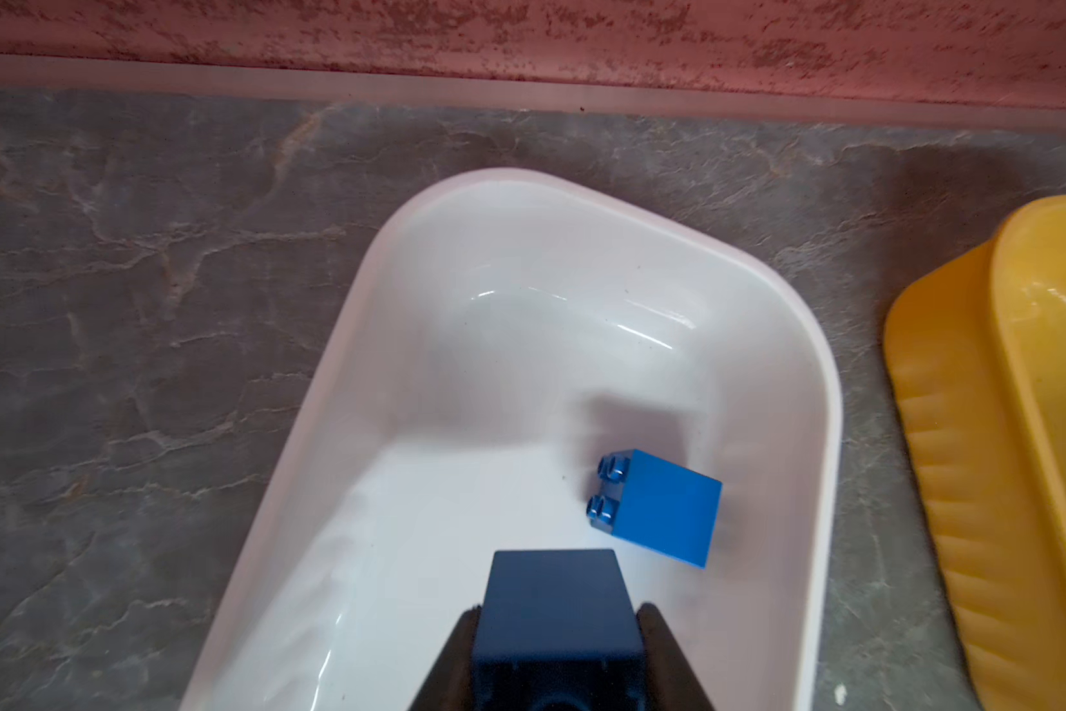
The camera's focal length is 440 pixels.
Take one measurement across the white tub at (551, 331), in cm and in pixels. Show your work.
True size ≈ 16.6 cm
Opposite edges: (278, 465), (831, 522)
Size in the image = √((831 − 278)² + (522 − 465)²) = 556 px
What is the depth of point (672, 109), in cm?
24.9
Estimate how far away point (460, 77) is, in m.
0.244
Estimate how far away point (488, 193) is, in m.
0.144
